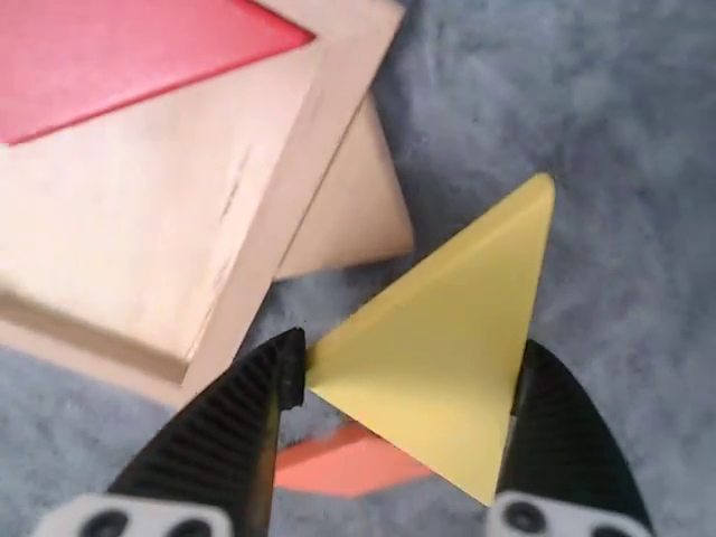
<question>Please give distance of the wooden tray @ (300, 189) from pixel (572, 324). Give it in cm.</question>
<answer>7.9 centimeters</answer>
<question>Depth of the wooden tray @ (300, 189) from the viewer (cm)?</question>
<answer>10.6 centimeters</answer>
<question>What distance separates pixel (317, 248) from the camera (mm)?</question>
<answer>115 millimeters</answer>
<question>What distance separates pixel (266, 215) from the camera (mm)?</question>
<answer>111 millimeters</answer>
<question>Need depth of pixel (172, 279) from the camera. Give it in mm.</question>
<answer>132 millimeters</answer>
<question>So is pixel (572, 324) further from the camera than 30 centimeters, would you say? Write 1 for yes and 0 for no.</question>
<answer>0</answer>
